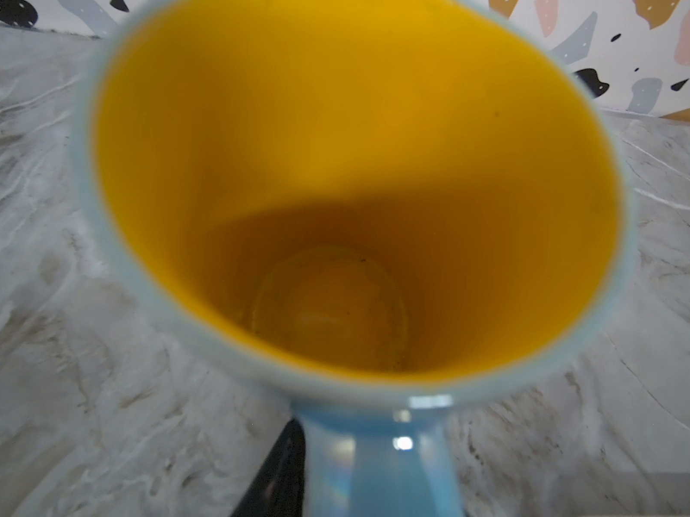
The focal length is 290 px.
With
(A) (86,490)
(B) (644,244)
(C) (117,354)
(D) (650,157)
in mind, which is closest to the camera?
(A) (86,490)

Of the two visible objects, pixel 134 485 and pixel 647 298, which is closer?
pixel 134 485

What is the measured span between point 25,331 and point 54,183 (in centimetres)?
8.2

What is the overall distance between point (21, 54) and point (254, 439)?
0.953 feet

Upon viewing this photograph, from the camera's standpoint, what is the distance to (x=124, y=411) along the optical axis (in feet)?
0.400

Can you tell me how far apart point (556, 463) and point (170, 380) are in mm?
180

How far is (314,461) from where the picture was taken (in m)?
0.110

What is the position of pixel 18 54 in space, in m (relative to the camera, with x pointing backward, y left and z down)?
(-0.213, 0.225, -0.132)

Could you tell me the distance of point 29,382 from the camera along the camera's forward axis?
0.124 meters

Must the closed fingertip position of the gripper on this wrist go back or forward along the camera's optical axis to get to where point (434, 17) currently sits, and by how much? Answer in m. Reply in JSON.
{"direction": "back", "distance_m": 0.027}

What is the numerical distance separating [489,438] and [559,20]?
0.304m

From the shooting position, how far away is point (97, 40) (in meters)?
0.233

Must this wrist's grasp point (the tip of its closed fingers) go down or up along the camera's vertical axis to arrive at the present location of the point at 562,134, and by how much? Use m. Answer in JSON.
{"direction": "up", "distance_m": 0.077}

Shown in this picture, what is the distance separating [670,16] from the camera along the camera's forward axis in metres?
0.239

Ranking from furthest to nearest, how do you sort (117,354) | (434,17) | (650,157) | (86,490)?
(650,157)
(117,354)
(86,490)
(434,17)

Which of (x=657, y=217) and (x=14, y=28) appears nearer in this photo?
(x=657, y=217)

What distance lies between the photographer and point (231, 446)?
12.0cm

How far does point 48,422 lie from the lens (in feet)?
0.386

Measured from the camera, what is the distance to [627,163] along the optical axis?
0.235 m

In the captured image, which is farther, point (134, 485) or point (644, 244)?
point (644, 244)

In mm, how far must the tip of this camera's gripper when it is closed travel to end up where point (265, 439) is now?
50

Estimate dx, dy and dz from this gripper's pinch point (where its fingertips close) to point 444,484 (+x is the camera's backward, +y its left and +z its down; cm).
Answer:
(-2.6, -4.1, 3.5)

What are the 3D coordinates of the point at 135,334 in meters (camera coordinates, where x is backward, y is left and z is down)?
(-0.136, 0.097, 0.033)

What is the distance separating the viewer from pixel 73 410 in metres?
0.120

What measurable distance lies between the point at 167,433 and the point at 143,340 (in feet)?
0.134

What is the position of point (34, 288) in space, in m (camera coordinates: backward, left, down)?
(-0.141, 0.148, 0.014)

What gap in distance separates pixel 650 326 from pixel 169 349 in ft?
0.875
